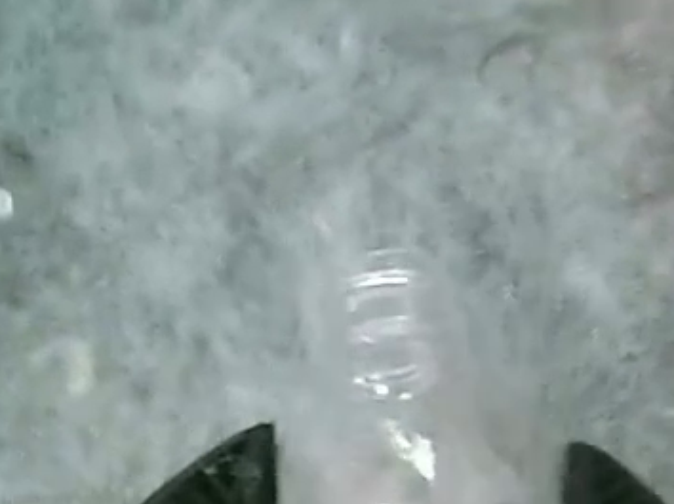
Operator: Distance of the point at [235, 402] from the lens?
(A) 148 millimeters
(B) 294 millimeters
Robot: A
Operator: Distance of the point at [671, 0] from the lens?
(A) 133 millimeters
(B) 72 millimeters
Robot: A
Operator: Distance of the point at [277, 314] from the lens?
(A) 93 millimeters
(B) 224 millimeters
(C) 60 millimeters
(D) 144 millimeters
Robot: D
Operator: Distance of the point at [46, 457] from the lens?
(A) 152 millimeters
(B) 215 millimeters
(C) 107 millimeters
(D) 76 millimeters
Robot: A
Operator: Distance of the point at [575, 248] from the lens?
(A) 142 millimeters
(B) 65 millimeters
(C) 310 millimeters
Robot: A
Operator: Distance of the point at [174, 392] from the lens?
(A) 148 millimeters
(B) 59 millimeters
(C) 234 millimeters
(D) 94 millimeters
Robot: A
